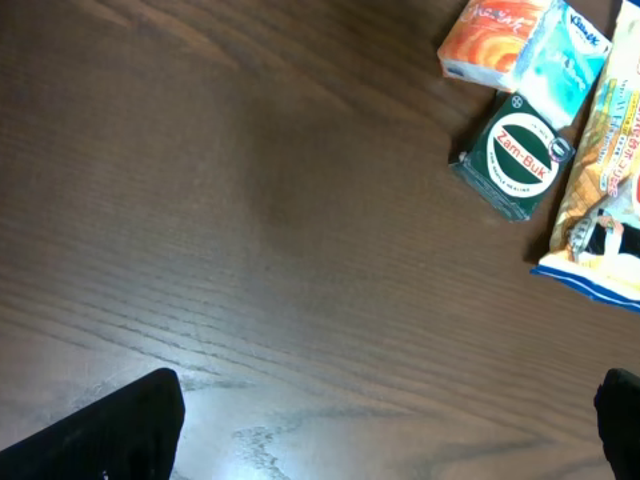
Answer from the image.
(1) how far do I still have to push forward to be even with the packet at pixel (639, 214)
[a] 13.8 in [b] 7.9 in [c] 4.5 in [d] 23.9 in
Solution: b
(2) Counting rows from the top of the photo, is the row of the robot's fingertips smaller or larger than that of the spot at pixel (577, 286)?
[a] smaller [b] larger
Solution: b
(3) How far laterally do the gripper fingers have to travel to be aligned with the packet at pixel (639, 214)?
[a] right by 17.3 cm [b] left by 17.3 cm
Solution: a
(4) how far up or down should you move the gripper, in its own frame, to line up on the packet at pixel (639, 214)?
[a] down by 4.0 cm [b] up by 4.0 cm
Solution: a
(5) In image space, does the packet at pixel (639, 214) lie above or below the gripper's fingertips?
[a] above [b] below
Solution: a
